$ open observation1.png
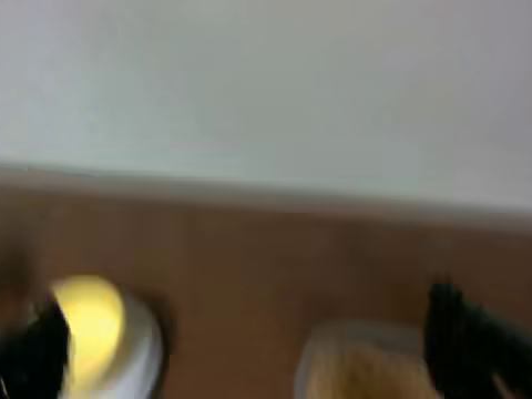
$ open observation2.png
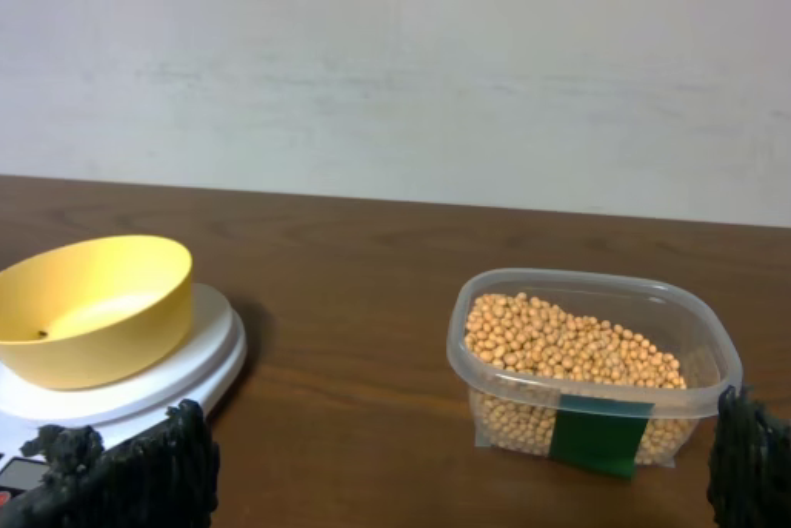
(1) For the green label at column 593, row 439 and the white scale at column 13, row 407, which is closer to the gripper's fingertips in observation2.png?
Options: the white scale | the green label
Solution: the green label
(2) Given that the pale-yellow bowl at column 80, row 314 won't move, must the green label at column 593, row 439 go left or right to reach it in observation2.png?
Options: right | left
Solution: left
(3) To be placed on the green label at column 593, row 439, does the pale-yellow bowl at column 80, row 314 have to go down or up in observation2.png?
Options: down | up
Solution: down
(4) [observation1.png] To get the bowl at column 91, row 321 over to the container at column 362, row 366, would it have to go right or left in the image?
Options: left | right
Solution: right
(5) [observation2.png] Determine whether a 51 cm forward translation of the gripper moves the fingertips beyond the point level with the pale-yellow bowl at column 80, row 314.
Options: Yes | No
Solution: Yes
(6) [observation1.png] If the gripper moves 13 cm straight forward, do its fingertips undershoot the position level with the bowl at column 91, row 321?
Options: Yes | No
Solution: Yes
